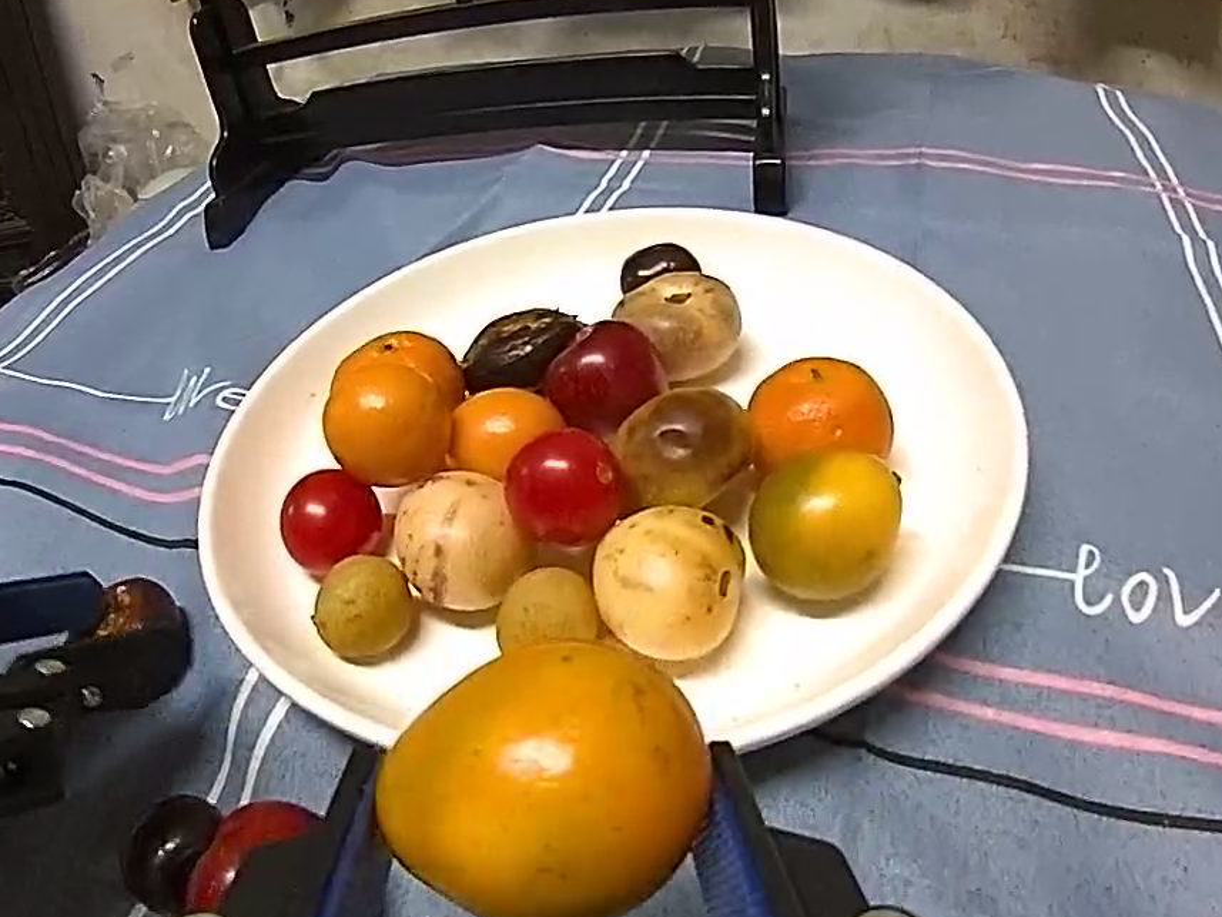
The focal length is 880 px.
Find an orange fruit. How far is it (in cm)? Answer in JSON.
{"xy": [545, 785], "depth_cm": 9.3}
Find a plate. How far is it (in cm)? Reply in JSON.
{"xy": [958, 599], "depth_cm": 18.5}
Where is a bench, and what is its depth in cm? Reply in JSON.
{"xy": [1201, 899], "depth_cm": 14.8}
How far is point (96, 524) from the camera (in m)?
0.314
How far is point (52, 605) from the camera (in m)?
0.231
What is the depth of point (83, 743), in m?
0.241
